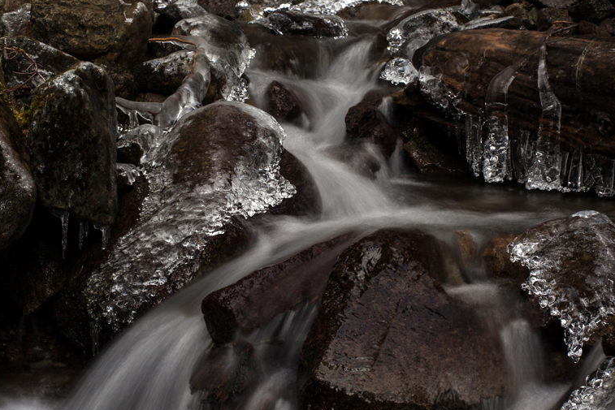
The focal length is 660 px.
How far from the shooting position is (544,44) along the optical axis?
5.52m

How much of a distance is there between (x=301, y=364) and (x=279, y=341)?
0.25m

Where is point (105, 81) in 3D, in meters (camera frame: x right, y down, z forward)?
(-1.44, -0.87, 4.66)

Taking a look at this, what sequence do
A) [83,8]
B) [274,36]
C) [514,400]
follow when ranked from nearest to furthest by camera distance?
[514,400], [83,8], [274,36]

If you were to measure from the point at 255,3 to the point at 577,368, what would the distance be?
7.81m

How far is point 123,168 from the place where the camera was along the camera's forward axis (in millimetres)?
4954

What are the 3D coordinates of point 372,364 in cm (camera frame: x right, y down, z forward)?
(32, 80, 329)

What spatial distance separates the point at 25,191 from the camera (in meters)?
3.89

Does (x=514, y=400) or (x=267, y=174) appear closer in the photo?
(x=514, y=400)

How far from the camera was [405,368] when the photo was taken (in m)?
3.31

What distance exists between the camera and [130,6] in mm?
6809

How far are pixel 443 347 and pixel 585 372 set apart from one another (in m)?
0.74

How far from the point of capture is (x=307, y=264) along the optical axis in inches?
164

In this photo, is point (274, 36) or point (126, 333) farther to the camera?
point (274, 36)

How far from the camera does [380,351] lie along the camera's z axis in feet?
11.0

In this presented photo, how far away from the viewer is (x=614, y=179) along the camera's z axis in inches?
209

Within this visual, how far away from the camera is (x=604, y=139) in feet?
17.0

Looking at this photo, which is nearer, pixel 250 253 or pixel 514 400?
pixel 514 400

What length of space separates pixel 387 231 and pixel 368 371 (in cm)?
96

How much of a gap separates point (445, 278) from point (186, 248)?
5.73 feet

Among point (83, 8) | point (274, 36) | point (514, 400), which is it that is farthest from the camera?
point (274, 36)

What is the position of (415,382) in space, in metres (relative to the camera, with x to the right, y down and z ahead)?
(0.53, 0.88, 3.27)

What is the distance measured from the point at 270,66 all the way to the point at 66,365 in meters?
4.50
